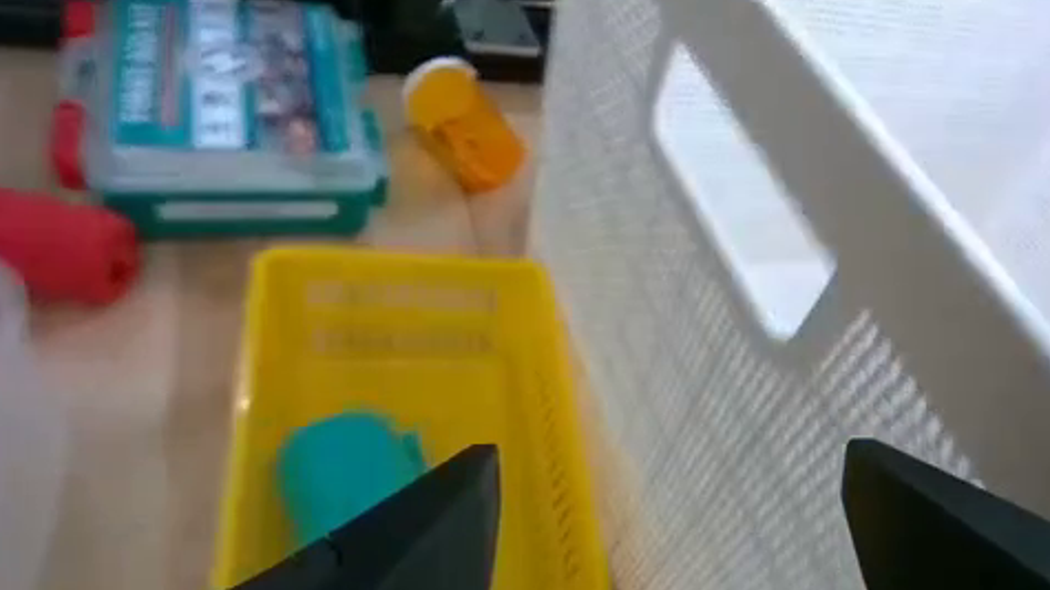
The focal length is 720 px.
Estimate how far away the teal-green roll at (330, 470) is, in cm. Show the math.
Physical span ≈ 4.4 cm
Edges: (281, 498), (400, 431)
Apparent span = √((400 − 281)² + (498 − 431)²) = 137 px
Distance = focal length × physical span ÷ apparent span = 720 × 4.4 ÷ 137 = 23.1 cm
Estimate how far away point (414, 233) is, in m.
0.383
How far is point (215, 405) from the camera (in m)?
0.292
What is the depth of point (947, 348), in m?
0.117
